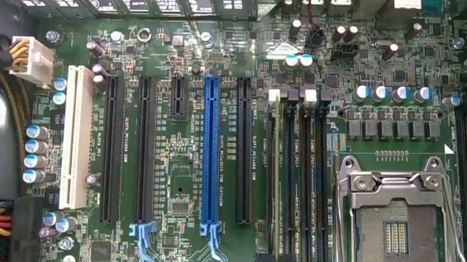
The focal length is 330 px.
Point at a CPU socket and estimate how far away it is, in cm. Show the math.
Position in the image: (397, 232)
Edge pixels: (336, 237), (459, 239)
Size in pixels = √((459 - 336)² + (239 - 237)²) = 123 px
Actual size ≈ 7.9 cm
Distance = focal length · actual size / size in pixels = 330 · 7.9 / 123 = 21.2 cm
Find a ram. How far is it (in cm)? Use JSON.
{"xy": [276, 180], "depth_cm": 20.3}
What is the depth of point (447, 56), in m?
0.221
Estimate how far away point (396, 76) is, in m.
0.218
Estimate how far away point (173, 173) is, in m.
0.206
